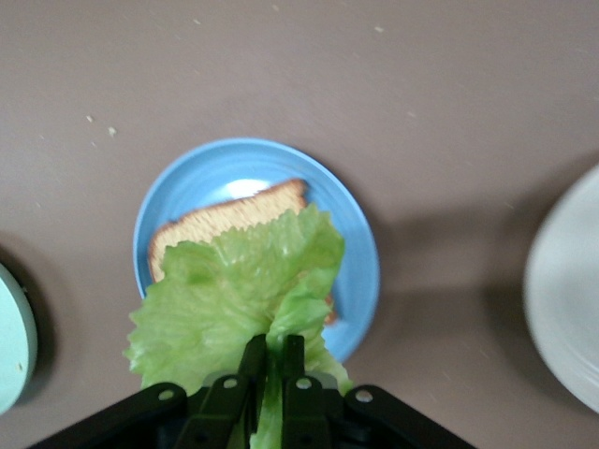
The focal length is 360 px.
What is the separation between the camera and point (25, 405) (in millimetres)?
398

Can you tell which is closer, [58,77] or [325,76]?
[325,76]

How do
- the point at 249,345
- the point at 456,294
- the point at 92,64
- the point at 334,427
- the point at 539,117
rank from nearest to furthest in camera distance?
the point at 334,427 < the point at 249,345 < the point at 539,117 < the point at 456,294 < the point at 92,64

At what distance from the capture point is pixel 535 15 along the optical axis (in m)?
0.24

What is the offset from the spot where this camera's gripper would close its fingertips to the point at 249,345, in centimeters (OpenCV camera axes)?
(-1.0, -1.1, -1.8)

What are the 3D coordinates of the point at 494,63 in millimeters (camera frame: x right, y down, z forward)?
(132, -112, 246)

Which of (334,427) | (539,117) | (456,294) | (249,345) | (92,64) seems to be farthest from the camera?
(92,64)

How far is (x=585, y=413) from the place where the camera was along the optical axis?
27.4 centimetres

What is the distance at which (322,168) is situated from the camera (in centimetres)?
25.8

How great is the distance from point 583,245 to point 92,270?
1.342 ft

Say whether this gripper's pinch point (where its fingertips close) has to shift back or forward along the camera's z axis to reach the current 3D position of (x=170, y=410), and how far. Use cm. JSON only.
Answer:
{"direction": "back", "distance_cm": 5.9}

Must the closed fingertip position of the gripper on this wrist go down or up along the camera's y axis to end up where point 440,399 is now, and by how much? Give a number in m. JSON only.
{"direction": "down", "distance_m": 0.084}

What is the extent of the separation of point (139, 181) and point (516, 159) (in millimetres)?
300

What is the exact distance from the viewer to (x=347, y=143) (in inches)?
10.88

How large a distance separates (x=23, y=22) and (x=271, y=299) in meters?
0.35

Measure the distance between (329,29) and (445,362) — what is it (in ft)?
0.90

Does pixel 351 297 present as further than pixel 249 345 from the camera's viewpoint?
Yes

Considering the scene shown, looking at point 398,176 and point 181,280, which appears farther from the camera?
point 398,176

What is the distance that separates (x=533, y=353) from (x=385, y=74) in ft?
0.78

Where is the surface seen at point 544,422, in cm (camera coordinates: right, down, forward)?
(19.0, 15.4, 28.2)

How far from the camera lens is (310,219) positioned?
0.490 feet

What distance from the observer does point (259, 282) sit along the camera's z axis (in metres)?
0.15

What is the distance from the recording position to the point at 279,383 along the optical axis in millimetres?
141

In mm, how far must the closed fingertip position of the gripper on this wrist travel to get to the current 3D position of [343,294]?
123

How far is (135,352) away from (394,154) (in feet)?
0.69

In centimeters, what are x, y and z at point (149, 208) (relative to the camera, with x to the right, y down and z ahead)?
(-12.5, -1.5, 29.5)

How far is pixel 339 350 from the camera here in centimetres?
28.6
